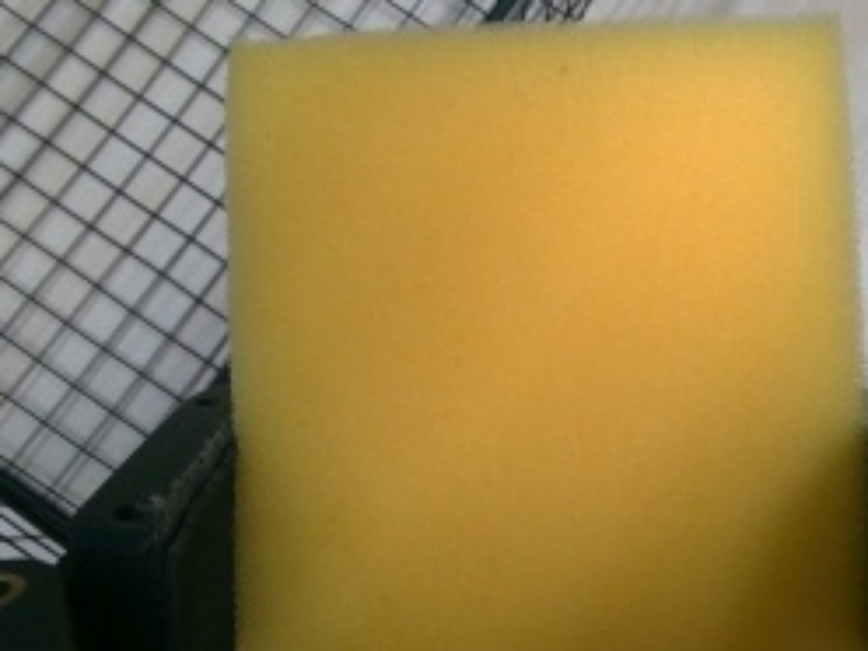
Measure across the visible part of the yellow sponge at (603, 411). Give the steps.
Physical size ≈ 6.7 cm
Edges: (236, 420), (862, 406)
Apparent size = √((862 − 236)² + (420 − 406)²) = 626 px
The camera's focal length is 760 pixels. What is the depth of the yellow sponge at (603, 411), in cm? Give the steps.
Depth = focal length × physical size / apparent size = 760 × 6.7 / 626 = 8.1 cm
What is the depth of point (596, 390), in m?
0.080
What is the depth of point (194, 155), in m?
0.220
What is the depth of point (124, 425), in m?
0.209
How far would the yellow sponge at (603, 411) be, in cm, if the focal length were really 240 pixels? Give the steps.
Depth = focal length × physical size / apparent size = 240 × 6.7 / 626 = 2.6 cm
